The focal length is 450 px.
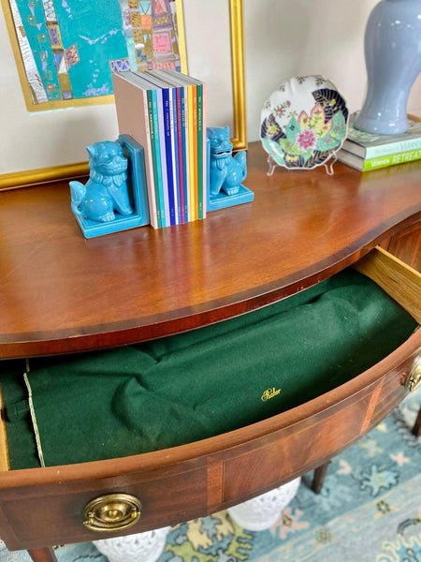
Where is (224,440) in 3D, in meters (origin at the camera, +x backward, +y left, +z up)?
(-0.48, -0.01, -0.17)

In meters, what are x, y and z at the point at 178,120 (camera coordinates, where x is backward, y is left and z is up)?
(-0.68, 0.05, 0.24)

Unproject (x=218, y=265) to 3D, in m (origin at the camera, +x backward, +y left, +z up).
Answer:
(-0.66, -0.01, 0.02)

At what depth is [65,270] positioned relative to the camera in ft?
2.13

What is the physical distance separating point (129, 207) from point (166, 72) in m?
0.23

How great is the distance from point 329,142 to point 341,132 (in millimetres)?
29

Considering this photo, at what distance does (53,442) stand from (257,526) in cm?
61

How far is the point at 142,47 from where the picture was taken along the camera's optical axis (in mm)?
856

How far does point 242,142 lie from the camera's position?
1.00m

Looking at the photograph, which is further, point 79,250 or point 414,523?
point 414,523

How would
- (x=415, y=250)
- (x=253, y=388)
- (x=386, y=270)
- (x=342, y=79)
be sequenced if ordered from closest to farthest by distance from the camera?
(x=253, y=388)
(x=386, y=270)
(x=415, y=250)
(x=342, y=79)

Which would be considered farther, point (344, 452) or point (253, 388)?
point (344, 452)

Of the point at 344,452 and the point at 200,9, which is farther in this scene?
the point at 344,452

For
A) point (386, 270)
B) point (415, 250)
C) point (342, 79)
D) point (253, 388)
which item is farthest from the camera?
point (342, 79)

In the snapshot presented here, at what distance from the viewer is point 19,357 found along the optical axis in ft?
1.78

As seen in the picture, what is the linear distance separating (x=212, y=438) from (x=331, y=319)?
1.05 feet

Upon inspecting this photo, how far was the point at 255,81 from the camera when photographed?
3.41ft

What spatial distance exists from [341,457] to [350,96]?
36.7 inches

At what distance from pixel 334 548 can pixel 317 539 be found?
37 mm

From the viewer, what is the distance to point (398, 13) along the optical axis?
2.76 ft

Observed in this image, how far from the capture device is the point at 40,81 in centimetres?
80

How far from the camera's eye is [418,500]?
1026 mm

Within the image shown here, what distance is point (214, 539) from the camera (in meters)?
0.97
